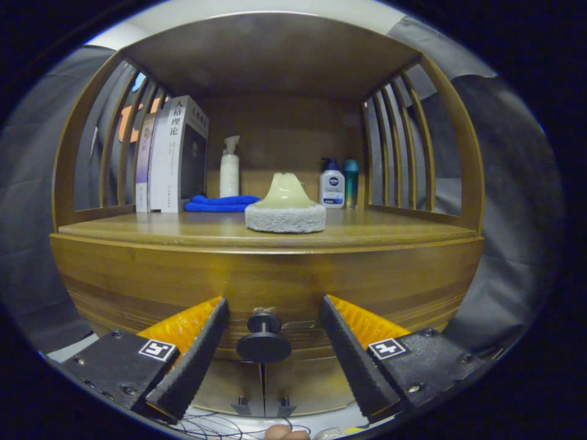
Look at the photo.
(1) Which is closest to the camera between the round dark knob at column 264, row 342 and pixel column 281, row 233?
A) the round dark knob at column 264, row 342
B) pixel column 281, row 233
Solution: A) the round dark knob at column 264, row 342
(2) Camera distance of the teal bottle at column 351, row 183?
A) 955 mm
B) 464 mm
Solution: B) 464 mm
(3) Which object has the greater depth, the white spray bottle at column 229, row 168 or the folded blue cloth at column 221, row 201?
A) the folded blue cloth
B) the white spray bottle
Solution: B) the white spray bottle
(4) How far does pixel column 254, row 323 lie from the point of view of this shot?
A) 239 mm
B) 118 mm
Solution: B) 118 mm
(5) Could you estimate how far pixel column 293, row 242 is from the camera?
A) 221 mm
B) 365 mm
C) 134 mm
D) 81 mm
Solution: C) 134 mm
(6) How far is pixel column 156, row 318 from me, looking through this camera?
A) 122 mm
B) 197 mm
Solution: A) 122 mm
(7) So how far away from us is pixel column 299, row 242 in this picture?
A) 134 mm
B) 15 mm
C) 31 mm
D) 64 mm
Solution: A) 134 mm
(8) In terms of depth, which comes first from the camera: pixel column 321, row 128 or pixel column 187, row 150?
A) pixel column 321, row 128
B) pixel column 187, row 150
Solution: B) pixel column 187, row 150
